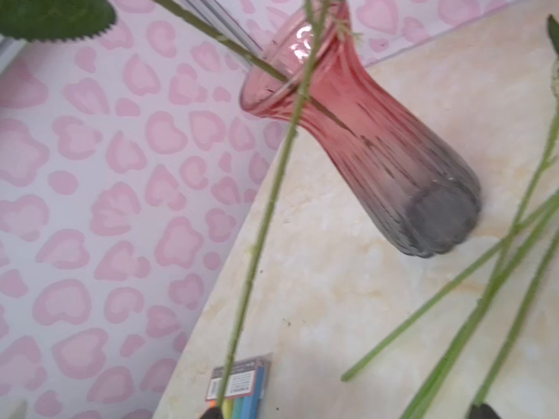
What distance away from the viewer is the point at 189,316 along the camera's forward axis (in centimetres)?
71.8

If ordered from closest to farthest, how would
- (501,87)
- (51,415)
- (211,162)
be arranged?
(501,87) < (51,415) < (211,162)

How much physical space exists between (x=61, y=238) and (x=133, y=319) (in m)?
0.164

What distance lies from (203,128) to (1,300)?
0.390 m

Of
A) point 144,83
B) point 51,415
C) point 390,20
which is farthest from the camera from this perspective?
point 144,83

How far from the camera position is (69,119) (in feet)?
2.069

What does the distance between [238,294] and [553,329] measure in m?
0.430

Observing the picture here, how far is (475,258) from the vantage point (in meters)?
0.299

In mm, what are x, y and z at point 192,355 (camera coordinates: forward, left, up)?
(587, 125, -210)

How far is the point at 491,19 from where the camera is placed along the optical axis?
17.03 inches

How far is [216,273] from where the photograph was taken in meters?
0.747

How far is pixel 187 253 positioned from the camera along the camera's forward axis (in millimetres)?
721

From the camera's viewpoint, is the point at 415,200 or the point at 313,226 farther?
the point at 313,226

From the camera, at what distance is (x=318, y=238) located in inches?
19.34

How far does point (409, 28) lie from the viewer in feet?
1.824

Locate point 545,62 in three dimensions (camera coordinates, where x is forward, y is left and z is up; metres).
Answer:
(0.339, -0.276, 0.143)

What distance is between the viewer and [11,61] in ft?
1.878

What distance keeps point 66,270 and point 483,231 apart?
59.6 cm

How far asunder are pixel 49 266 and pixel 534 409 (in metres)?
0.642

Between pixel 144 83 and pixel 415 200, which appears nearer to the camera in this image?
pixel 415 200

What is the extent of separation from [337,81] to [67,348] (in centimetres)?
58.9

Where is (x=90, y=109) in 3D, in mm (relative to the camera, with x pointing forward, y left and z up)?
(646, 289, 147)

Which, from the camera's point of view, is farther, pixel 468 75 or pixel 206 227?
pixel 206 227
